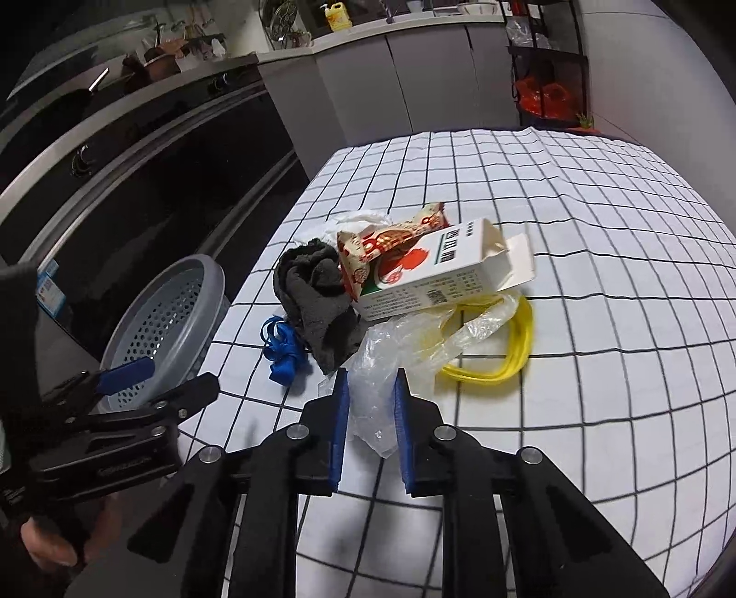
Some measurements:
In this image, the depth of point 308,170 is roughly 97 centimetres.
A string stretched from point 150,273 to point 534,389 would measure 61 centimetres.
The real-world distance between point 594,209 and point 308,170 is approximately 100 centimetres.
